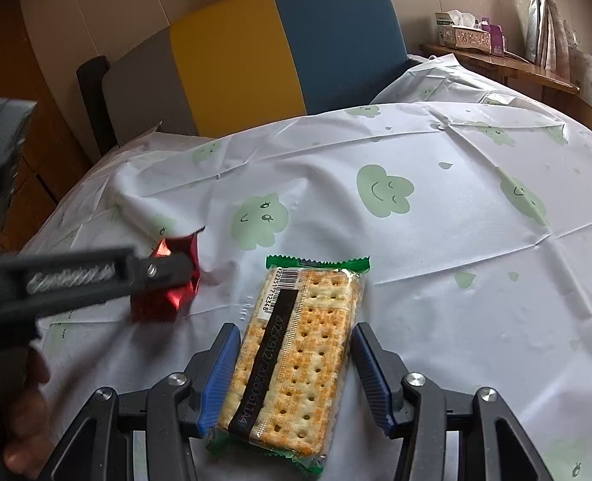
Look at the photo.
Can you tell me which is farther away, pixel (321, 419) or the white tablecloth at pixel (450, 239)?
The white tablecloth at pixel (450, 239)
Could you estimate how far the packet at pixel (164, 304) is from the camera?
Roughly 6 inches
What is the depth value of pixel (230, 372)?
Roughly 4 inches
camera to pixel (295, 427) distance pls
Roughly 3 inches
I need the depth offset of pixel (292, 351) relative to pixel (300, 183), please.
Roughly -4 inches
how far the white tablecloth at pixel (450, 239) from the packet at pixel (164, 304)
Roughly 7 inches
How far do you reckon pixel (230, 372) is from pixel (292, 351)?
Roughly 1 inch
